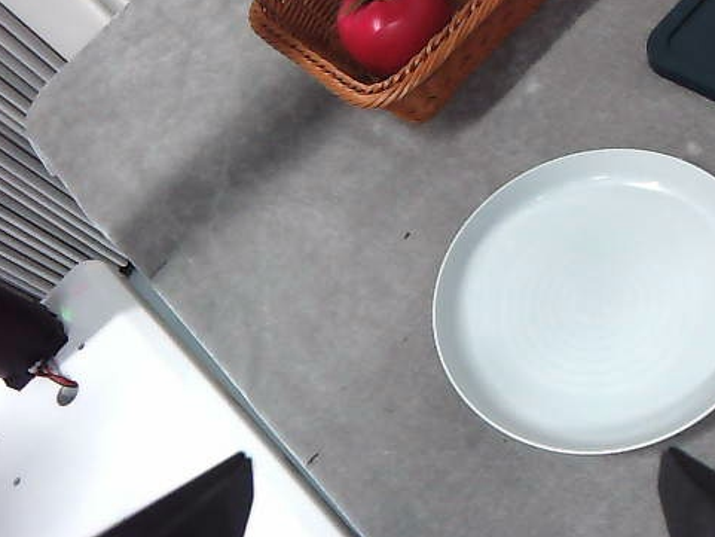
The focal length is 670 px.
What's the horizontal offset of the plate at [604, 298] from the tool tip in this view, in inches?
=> 3.3 inches to the right
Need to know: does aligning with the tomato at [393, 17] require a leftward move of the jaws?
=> Yes
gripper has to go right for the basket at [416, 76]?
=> No
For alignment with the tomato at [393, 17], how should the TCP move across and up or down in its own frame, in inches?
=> 1.7 inches to the left, then 3.6 inches up
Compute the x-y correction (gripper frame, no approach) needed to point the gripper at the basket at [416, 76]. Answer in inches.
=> 1.0 inches to the left, then 2.2 inches up
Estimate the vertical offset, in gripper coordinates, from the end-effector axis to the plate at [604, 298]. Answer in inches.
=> 2.3 inches down
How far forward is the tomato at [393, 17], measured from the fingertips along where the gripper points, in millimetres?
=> 386 millimetres
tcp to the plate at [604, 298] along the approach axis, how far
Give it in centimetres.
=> 25.3 centimetres
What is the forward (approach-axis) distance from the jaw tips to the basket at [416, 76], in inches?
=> 13.7 inches
